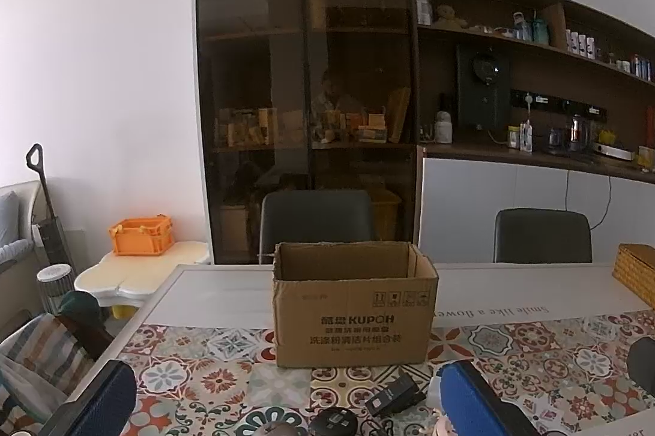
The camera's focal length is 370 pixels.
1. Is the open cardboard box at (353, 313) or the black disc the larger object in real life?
The open cardboard box.
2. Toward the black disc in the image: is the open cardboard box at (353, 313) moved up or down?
Down.
